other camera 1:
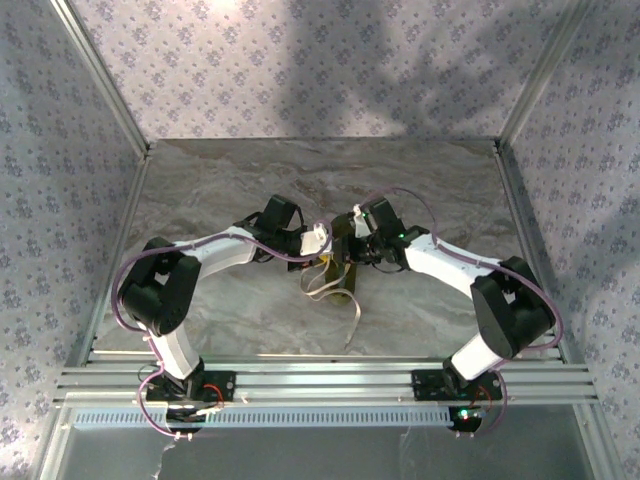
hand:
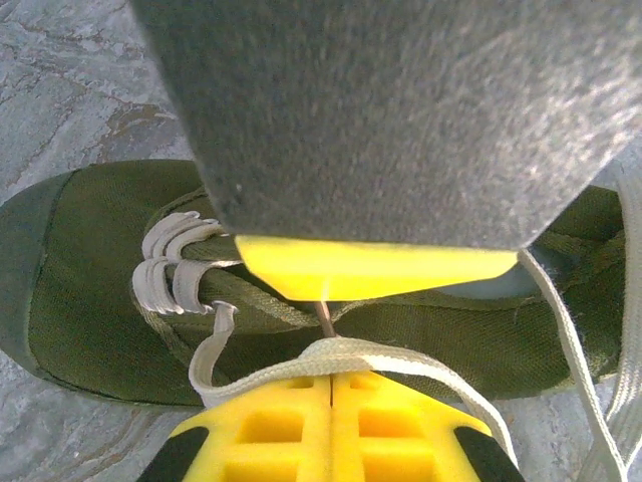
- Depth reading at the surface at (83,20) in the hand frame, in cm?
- 26.6 cm
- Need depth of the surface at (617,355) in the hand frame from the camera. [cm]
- 11.1 cm
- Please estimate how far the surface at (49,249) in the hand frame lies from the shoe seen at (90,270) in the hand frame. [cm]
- 2.4 cm
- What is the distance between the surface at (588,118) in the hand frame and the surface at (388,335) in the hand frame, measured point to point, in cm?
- 9.4 cm
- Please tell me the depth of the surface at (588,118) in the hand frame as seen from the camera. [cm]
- 3.9 cm
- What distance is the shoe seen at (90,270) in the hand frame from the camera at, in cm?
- 15.0 cm
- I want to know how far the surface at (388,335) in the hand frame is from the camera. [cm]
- 12.3 cm
